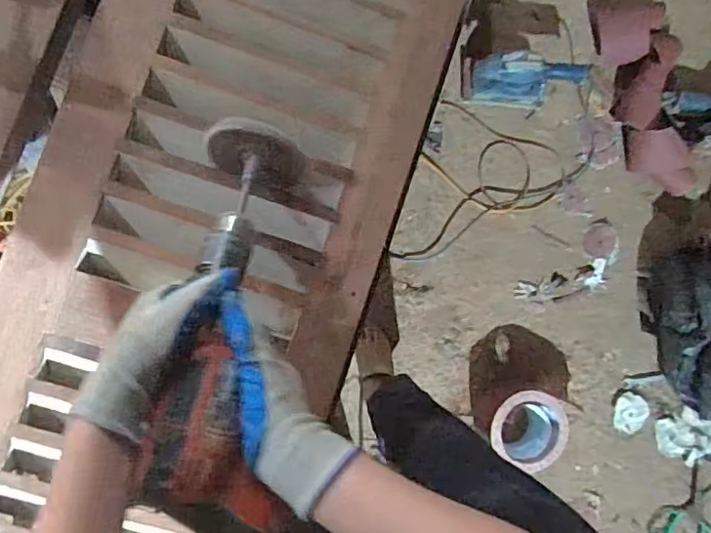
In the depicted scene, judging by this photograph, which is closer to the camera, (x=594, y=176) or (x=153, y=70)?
(x=153, y=70)

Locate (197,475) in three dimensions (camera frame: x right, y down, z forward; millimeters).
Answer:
(-107, 143, 383)

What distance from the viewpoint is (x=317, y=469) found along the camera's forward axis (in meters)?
0.373

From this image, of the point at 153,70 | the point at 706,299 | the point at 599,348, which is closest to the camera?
the point at 153,70

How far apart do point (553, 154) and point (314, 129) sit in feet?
3.170

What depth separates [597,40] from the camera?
1.380 m

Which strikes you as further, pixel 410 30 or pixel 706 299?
pixel 706 299

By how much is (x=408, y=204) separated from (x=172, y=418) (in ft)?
3.217

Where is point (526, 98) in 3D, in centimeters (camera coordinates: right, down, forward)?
(39.8, -39.1, 130.7)

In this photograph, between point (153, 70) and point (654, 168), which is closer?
point (153, 70)

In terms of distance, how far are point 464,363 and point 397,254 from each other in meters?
0.301

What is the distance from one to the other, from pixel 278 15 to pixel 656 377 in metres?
1.239

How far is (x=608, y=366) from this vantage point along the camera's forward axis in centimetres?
134.5

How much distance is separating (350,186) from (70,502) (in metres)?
0.342

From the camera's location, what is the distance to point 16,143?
0.532 m

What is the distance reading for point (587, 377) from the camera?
1336 millimetres

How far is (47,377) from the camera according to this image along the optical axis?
1.674 feet

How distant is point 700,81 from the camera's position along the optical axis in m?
1.387

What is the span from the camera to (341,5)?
0.561 m

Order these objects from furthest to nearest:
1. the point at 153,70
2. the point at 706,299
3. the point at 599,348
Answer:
the point at 599,348 → the point at 706,299 → the point at 153,70

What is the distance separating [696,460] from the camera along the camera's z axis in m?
1.376

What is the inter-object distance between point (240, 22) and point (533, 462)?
3.450 ft

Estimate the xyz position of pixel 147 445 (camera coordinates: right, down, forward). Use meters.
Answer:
(-0.138, 0.119, 0.373)
